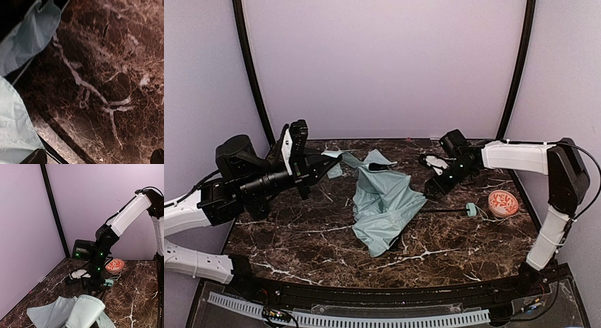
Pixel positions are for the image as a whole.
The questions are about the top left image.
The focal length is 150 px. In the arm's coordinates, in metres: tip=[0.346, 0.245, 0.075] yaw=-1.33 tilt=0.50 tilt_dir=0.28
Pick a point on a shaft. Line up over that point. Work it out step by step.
Shaft: at (65, 163)
Going straight down, the gripper lands at: (99, 133)
Offset right in the picture ≈ -0.041 m
Offset up in the picture ≈ -0.039 m
Picture right, in the arm's axes = (cos(yaw), sin(yaw)) = (cos(-1.33), sin(-1.33)) = (0.238, -0.971)
Picture up, in the arm's axes = (-sin(yaw), cos(yaw)) = (0.971, 0.238)
Move = offset right * picture right + offset up * picture up = -0.041 * (0.238, -0.971) + (-0.039) * (0.971, 0.238) = (-0.048, 0.031) m
New position = tip + move = (0.346, 0.245) + (-0.048, 0.031) = (0.298, 0.276) m
Distance to move = sqrt((-0.048)^2 + 0.031^2) = 0.057 m
Lined up before moving (within 0.02 m)? 0.057 >= 0.02, so no
